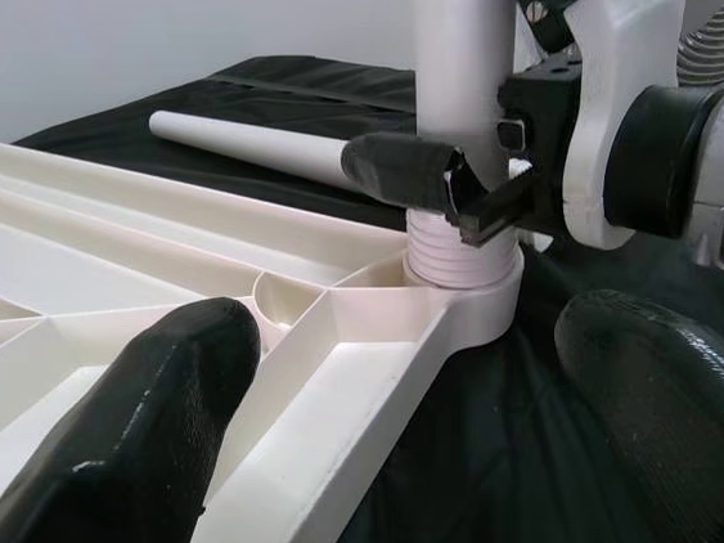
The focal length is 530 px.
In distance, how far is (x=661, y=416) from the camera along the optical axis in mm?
74

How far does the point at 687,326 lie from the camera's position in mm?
76

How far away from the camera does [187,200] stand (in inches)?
12.28

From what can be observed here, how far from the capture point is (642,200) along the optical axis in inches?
5.65

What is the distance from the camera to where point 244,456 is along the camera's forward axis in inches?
7.13

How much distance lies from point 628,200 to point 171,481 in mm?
136

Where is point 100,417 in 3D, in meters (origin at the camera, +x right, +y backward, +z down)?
(-0.030, -0.060, 0.017)

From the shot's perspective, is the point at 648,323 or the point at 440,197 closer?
the point at 648,323

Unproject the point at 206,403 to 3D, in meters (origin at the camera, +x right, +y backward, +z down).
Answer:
(-0.023, -0.077, 0.019)

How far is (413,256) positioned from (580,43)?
10.7cm

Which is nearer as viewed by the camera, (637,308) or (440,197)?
(637,308)

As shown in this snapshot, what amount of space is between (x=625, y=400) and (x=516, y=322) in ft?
0.529

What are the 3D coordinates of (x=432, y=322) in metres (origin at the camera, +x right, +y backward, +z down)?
(0.028, -0.208, 0.020)

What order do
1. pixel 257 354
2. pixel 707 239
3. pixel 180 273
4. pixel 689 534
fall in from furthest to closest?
1. pixel 180 273
2. pixel 707 239
3. pixel 257 354
4. pixel 689 534

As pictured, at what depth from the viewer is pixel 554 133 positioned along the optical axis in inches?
6.18

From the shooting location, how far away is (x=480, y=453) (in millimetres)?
189

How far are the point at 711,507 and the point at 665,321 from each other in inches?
1.01

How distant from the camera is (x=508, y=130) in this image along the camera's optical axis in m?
0.172

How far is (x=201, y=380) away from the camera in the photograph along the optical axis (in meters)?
0.075

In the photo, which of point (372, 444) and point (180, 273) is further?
point (180, 273)

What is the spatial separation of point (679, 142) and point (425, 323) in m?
0.118

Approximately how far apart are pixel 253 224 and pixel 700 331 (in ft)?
0.798

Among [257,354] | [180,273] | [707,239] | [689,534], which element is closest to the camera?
[689,534]
